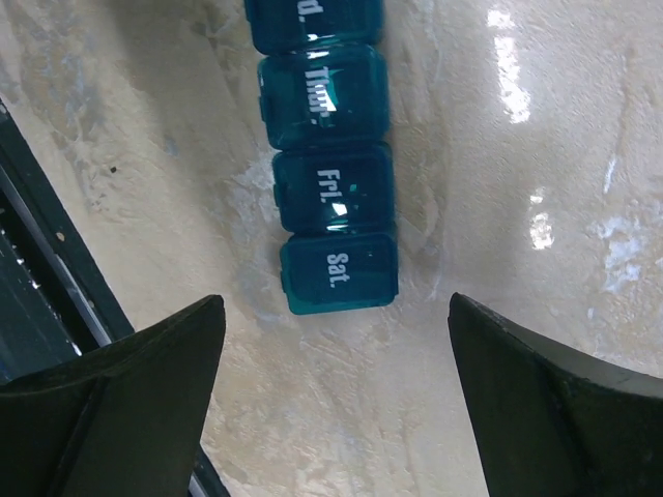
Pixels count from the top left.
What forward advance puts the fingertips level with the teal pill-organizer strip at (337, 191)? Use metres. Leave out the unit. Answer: 0.021
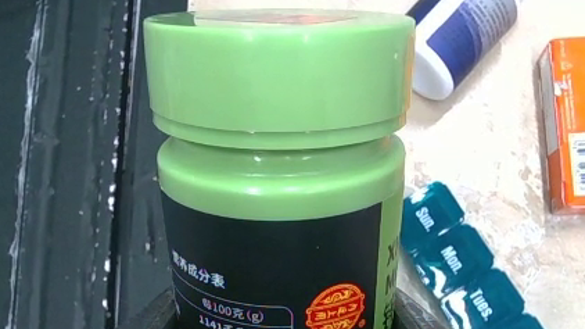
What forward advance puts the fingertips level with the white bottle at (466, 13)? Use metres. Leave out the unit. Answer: 0.197
